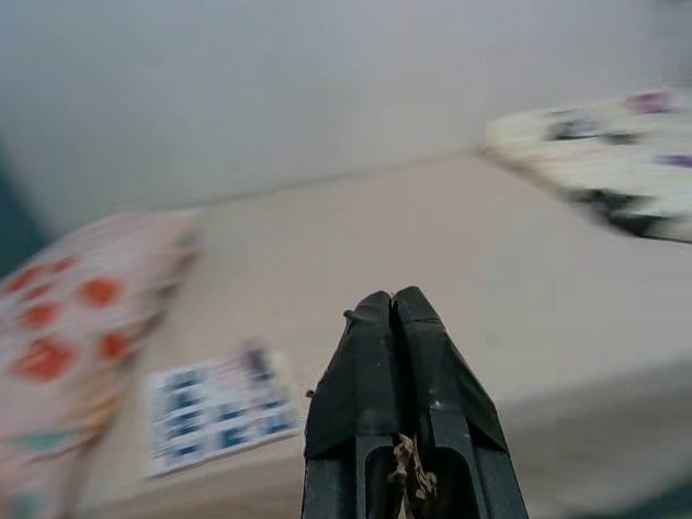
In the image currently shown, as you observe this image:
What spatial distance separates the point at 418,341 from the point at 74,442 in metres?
0.644

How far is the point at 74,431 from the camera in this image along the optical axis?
1.878 ft

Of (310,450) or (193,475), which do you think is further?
(193,475)

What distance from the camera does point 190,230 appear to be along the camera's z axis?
942 mm

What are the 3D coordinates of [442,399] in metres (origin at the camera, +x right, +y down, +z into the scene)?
(0.015, 0.022, 0.068)

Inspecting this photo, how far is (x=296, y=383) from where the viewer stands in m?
0.636

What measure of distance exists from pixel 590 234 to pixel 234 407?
69.4 cm

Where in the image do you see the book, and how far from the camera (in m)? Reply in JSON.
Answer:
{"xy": [218, 409], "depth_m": 0.607}

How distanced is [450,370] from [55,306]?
77.1 centimetres

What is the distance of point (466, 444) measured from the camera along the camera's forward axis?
0.209 feet

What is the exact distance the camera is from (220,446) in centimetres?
56.9

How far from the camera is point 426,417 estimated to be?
6.7 centimetres

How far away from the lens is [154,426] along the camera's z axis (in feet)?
1.975

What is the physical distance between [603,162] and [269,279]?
0.739 m

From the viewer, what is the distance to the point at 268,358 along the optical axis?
0.685 metres

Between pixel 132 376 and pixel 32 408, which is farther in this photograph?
pixel 132 376

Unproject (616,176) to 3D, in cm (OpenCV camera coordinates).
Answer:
(54.5, -16.8, 88.9)

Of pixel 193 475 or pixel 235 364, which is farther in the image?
pixel 235 364
